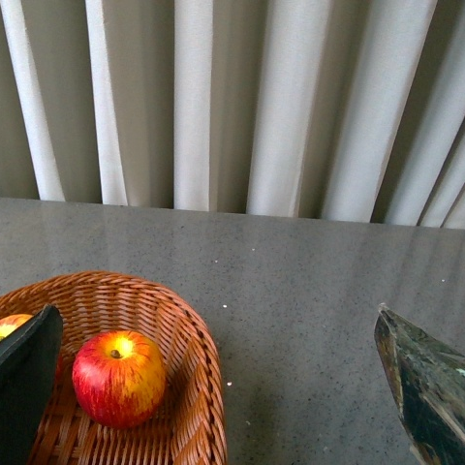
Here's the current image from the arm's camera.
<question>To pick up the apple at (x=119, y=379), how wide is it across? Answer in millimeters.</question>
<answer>Somewhere near 74 mm.</answer>
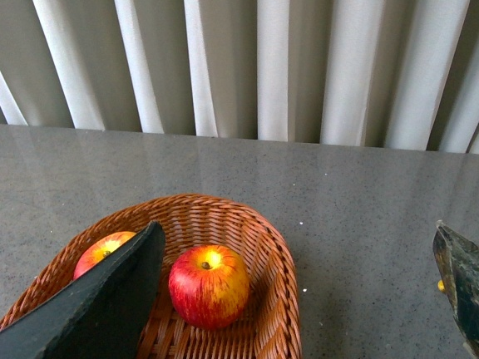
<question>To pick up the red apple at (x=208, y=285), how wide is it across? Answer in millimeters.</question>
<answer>Somewhere near 74 mm.</answer>
